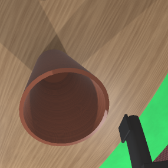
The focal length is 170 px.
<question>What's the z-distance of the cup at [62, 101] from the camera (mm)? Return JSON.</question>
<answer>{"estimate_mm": 187}</answer>
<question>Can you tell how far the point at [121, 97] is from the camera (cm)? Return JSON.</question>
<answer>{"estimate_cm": 26.5}</answer>
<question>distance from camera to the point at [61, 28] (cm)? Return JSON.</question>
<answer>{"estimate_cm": 20.4}</answer>
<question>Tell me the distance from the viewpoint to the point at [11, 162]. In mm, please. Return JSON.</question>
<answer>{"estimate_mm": 268}</answer>
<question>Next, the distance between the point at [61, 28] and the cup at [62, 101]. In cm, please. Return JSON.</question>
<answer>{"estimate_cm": 8.9}</answer>
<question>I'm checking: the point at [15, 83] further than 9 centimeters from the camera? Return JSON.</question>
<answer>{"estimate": true}</answer>
